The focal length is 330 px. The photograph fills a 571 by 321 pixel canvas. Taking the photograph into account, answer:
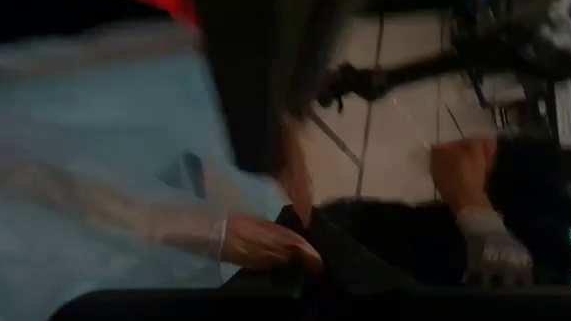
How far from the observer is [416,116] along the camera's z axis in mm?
3619

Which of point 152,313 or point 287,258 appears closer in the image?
point 152,313

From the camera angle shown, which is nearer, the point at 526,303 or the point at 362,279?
the point at 526,303

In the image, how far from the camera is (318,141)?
2.290 m

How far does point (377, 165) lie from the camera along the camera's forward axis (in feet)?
9.355

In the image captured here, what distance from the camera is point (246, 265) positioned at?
6.8cm

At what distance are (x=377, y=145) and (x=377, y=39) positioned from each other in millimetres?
1040

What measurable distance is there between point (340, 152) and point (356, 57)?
0.884 m

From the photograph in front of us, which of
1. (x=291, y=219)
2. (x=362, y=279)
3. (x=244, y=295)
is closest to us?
(x=244, y=295)

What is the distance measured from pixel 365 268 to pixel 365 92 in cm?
69.6

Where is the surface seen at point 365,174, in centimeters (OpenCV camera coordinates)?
(65.1, 11.2, 267.6)

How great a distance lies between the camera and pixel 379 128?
294.7cm

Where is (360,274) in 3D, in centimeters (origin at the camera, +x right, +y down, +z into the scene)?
(1.4, 2.2, 6.2)

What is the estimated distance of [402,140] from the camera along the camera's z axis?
3.271m

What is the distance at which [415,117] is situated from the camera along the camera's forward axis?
141.44 inches

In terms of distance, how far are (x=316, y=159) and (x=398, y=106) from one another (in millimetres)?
1503

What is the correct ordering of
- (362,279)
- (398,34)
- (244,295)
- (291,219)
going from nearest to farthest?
1. (244,295)
2. (362,279)
3. (291,219)
4. (398,34)

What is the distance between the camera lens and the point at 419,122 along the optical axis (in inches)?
143.55

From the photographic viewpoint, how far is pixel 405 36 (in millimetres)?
3559

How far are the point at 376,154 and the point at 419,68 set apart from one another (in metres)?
2.219

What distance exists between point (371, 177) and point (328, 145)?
1.986ft

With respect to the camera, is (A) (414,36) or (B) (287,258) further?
(A) (414,36)

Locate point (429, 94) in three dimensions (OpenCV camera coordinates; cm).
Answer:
(172.0, -78.9, 395.5)
